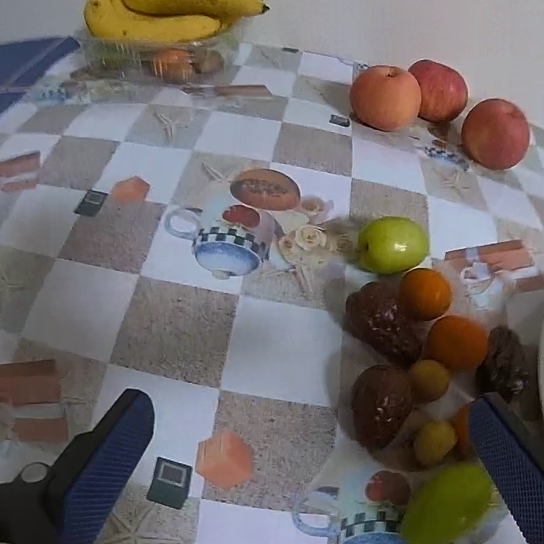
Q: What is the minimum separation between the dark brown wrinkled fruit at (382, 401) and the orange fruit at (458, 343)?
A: approx. 30 millimeters
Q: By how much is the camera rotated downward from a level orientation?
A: approx. 56 deg
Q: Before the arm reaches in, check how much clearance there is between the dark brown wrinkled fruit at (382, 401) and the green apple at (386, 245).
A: approx. 70 millimeters
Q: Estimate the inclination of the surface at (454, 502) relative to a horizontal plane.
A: approx. 8 deg
